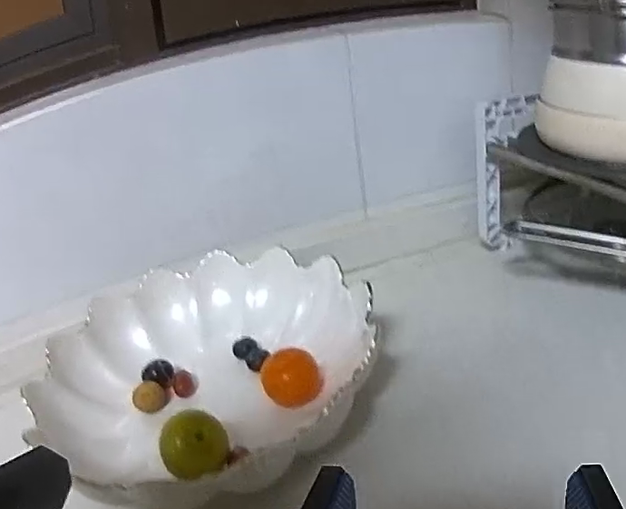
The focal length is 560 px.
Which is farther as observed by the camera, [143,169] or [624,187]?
[143,169]

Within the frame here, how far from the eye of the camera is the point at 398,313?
512 millimetres

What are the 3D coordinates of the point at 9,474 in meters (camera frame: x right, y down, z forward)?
(-0.080, 0.050, 0.118)

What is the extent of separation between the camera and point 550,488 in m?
0.30

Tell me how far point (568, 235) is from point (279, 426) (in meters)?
0.29

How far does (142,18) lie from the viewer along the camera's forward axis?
51.9cm

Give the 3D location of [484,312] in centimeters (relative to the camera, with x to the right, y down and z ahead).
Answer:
(15.4, 5.2, 48.7)

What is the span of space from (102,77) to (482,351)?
1.478 feet

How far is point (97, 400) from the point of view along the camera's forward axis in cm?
44.1

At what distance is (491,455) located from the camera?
1.095 feet

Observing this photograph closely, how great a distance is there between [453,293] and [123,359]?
316 mm

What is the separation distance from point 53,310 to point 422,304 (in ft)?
1.23

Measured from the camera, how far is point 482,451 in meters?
0.34

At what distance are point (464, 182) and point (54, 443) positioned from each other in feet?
1.61

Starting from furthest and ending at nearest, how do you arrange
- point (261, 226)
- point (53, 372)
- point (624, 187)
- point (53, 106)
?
point (261, 226)
point (53, 106)
point (53, 372)
point (624, 187)

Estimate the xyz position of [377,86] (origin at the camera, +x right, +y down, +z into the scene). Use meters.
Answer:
(0.059, -0.169, 0.546)

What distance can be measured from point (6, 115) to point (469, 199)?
50.8 cm

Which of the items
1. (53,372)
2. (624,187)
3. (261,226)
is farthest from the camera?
(261,226)

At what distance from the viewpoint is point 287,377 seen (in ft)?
1.30

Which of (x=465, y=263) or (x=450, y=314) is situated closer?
(x=450, y=314)

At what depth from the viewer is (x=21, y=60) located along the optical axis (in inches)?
22.09

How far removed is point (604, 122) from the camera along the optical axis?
39.7 cm

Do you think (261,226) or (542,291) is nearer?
(542,291)
